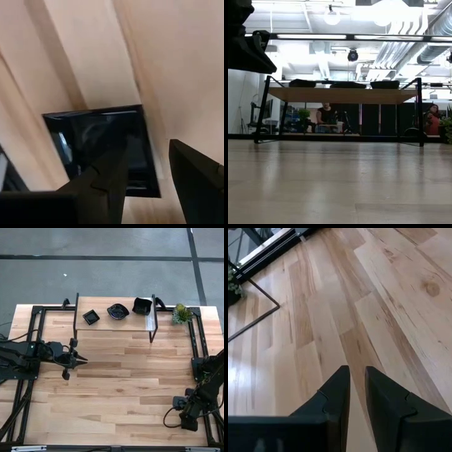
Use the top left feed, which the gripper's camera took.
the square black plate at (97, 140) approach depth from the fingertips: 1.3 centimeters
the square black plate at (97, 140) L-R distance from jaws: 3.2 centimeters left
